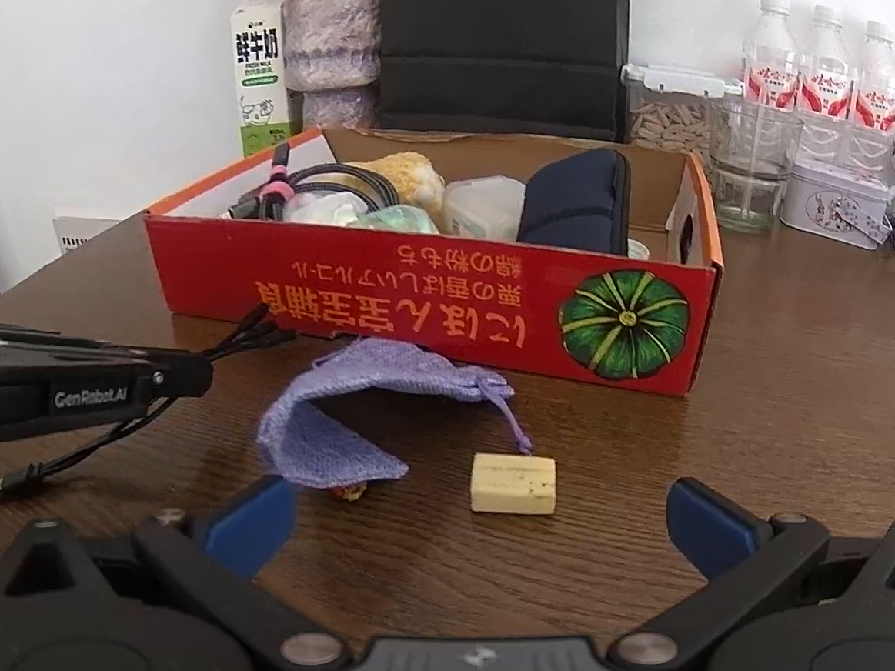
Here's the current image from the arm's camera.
Q1. In a coordinate system for this image where y increases upward, would the dark pouch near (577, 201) get a higher y value than the small cream block near (509, 482)?
A1. yes

Q2. If the small cream block near (509, 482) and the dark pouch swapped places, would the small cream block near (509, 482) look smaller to the camera afterward?
A2. yes

Q3. Reading the picture upward from its lower edge, which comes last, the dark pouch or the small cream block near (509, 482)?
A3. the dark pouch

